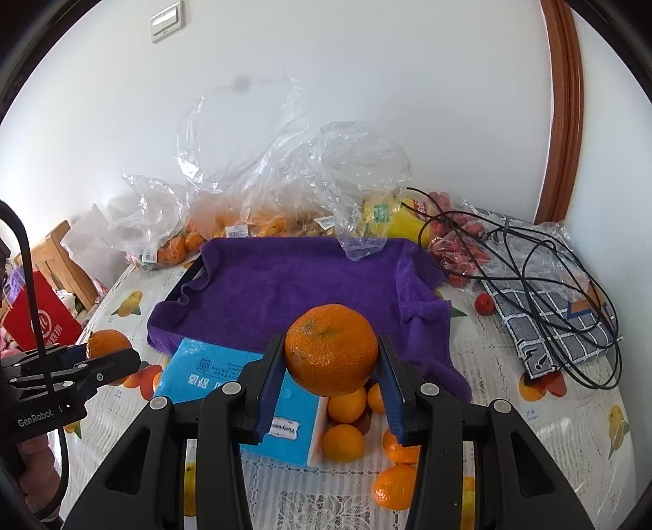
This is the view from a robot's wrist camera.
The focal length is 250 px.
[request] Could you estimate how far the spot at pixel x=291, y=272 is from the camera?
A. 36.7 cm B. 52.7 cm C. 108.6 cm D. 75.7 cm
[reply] A.
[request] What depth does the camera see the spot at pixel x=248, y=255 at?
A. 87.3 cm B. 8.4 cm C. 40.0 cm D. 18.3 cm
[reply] C.
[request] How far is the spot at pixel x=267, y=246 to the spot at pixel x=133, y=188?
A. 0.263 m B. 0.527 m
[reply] A.
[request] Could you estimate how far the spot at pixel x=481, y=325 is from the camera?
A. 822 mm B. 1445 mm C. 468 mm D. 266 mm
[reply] D.
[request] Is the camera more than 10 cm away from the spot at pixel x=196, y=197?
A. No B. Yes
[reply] B.
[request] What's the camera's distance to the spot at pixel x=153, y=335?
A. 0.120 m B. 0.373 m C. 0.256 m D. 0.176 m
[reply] C.
